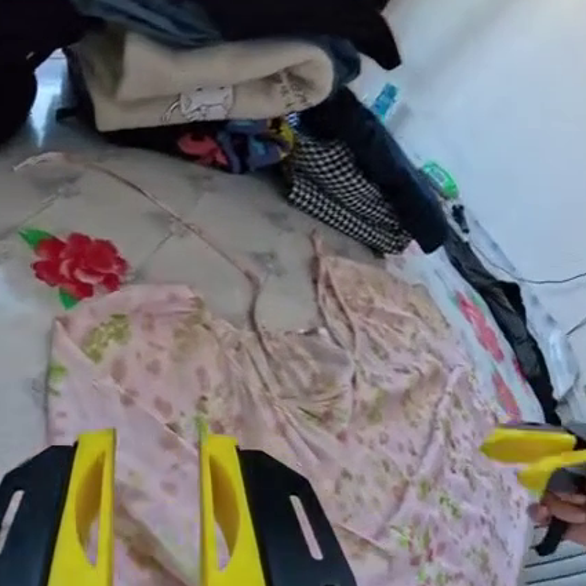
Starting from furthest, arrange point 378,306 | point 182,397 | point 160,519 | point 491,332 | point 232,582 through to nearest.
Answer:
point 491,332 > point 378,306 > point 182,397 > point 160,519 > point 232,582

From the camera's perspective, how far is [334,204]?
0.69 m

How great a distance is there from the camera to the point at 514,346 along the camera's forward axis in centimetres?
115.2

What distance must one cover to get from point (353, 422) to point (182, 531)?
0.745 ft

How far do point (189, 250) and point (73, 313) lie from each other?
167mm

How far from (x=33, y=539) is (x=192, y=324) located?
11.40 inches

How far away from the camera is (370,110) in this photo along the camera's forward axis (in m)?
0.60

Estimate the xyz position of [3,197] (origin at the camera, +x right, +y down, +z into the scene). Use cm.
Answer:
(-26.4, -11.6, 31.5)

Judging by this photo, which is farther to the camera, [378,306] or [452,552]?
[378,306]

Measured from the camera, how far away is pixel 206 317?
36.1 centimetres

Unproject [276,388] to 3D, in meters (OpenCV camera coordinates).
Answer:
(-0.014, 0.085, 0.351)

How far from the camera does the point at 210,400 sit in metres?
0.30

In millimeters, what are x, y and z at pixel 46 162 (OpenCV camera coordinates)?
(-260, -171, 389)

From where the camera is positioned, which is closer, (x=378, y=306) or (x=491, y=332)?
(x=378, y=306)

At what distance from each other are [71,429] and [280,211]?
1.581ft

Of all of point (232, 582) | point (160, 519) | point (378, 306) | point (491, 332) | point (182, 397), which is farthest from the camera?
point (491, 332)

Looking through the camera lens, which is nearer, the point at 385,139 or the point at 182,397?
the point at 182,397

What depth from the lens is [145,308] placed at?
0.32m

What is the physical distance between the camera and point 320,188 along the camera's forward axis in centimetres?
67.4

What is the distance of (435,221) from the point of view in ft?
2.33

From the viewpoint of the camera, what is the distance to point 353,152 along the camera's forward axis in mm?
626

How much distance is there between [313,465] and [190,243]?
10.45 inches

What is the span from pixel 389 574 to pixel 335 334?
27.5 centimetres
